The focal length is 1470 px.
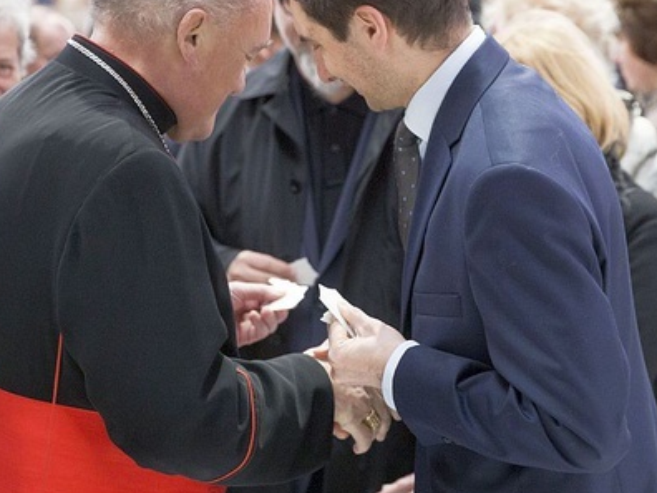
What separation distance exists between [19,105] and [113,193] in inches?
8.9

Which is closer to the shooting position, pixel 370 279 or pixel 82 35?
pixel 82 35

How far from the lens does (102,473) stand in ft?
6.05

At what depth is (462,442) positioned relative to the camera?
1.72m

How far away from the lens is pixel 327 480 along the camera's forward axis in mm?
2604

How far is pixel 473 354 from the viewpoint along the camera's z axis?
1748mm

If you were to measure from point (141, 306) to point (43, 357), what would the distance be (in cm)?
16

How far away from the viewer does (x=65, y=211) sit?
1732 mm

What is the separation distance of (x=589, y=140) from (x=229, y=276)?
1061 mm

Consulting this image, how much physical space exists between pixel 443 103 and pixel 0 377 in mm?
639

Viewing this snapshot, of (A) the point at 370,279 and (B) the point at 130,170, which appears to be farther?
(A) the point at 370,279

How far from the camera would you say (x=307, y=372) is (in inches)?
77.1

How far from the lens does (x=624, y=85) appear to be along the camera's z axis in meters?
4.33

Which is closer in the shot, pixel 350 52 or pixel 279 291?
pixel 350 52

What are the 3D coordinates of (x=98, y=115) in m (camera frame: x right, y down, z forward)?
(-0.27, -0.16, 1.77)

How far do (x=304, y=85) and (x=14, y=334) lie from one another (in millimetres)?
1262

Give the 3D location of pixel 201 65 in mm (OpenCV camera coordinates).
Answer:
(-159, -227, 1859)

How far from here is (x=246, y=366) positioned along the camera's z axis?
1.90m

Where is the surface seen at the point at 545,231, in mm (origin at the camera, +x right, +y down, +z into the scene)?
(240, -16, 1626)

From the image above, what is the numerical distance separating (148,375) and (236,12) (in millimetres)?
467

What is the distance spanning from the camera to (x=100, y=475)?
6.04 ft
